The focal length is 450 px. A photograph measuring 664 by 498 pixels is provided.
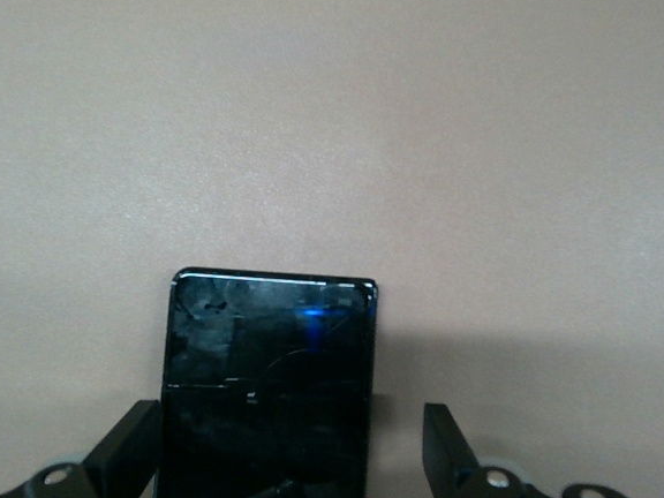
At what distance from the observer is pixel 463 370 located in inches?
6.50

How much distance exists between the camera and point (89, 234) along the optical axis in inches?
6.55

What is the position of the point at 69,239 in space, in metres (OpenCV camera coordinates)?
(-0.099, -0.004, 0.166)

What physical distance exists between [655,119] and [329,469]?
0.18 meters

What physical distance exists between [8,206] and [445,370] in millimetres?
176

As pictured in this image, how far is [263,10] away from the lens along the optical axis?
0.17m

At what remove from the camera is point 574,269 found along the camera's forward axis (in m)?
0.17

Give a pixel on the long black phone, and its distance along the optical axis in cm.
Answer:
(264, 400), 15.1 cm

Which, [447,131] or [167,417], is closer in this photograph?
[167,417]

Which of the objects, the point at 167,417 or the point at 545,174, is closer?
the point at 167,417

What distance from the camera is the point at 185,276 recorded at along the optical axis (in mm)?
152

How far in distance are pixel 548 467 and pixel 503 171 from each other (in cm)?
11.1

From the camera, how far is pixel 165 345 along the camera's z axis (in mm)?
164

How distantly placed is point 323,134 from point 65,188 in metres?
0.10

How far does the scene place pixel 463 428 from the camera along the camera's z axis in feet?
0.54

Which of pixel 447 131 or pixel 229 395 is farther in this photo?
pixel 447 131

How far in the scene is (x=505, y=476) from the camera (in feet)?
0.34

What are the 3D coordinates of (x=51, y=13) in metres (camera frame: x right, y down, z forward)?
(-0.110, -0.093, 0.172)
